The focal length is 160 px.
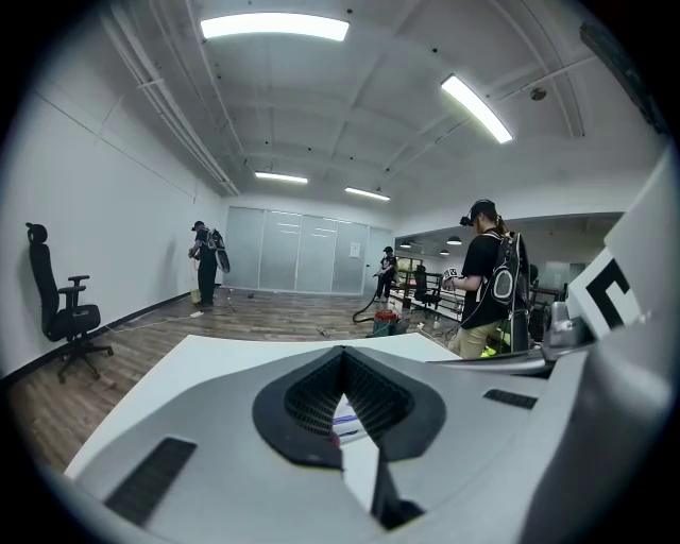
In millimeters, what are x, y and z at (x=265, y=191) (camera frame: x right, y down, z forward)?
(-2142, -2269, 4065)

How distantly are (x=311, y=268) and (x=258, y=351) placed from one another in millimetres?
4163

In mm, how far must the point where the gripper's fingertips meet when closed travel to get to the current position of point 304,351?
404

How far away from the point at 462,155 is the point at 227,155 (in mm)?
5404

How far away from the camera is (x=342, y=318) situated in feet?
9.271

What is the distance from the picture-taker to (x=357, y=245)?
4.886m

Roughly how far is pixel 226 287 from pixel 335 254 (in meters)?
3.217

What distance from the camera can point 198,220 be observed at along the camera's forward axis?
2.757 meters

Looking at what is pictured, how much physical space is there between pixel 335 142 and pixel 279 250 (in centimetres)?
301.4

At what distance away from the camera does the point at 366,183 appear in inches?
172.84

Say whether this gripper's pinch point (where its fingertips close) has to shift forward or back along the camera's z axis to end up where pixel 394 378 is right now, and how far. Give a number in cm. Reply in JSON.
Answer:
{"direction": "back", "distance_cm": 4.5}

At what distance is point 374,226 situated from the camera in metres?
5.001

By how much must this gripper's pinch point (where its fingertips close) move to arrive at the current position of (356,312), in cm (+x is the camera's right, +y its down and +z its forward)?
(31.9, 79.3, 306.2)

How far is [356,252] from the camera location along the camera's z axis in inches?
192.21

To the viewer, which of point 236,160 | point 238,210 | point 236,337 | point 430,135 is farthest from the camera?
point 238,210

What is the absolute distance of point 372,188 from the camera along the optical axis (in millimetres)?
4670

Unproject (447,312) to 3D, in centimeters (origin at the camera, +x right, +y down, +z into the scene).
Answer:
(254.8, 99.2, 333.0)

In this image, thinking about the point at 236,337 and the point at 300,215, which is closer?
the point at 236,337

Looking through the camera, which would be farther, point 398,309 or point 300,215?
point 300,215

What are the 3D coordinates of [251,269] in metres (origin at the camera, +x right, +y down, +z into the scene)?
(-2.437, -0.050, 4.073)

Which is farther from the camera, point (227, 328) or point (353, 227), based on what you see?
point (353, 227)

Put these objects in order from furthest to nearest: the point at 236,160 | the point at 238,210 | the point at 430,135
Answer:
the point at 238,210 > the point at 236,160 > the point at 430,135

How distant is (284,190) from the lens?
13.799ft

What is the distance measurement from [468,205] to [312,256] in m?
3.986

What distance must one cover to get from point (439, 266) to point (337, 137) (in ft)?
15.750

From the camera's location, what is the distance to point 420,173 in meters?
3.528

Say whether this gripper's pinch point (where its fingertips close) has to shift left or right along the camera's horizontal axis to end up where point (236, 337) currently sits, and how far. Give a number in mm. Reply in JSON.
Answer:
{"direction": "left", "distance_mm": 1227}
